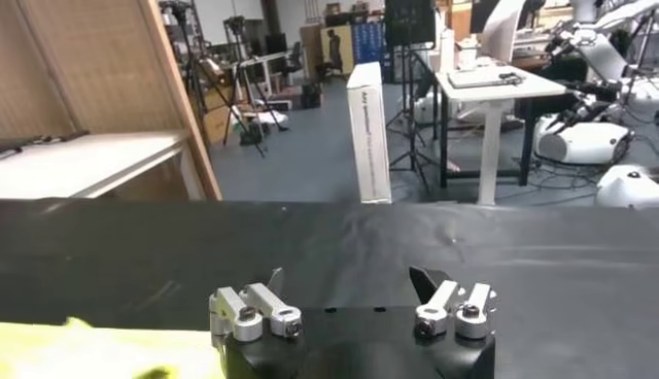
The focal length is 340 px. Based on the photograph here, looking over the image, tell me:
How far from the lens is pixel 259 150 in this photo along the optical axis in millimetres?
3491

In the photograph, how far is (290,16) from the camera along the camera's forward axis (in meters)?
5.438

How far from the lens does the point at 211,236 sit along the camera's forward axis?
1.778ft

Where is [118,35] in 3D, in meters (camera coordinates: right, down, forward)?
(-0.912, -0.684, 1.438)

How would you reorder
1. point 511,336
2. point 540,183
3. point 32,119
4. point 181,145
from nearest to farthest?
point 511,336
point 181,145
point 32,119
point 540,183

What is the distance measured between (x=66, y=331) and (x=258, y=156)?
3.127m

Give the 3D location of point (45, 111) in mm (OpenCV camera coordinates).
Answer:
(-1506, -440, 1769)

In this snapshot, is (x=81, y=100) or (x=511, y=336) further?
(x=81, y=100)

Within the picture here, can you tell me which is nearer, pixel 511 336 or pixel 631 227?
pixel 511 336

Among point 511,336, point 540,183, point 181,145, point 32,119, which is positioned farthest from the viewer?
point 540,183

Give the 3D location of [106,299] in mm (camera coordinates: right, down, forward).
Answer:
(-292, 134, 436)

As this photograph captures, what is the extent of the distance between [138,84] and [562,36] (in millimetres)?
2540

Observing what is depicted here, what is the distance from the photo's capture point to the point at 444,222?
493 mm

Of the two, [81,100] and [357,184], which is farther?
[357,184]

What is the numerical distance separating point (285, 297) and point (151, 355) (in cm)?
14.6

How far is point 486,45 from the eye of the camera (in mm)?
2363

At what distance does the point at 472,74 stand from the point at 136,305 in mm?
1476

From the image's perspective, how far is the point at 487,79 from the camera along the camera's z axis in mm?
1303

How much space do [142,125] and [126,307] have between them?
1389 millimetres

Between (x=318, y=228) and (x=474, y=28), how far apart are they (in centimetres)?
354.2

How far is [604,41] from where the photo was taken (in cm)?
222.7

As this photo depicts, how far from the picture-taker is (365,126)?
1173 millimetres

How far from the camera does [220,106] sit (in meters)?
4.031
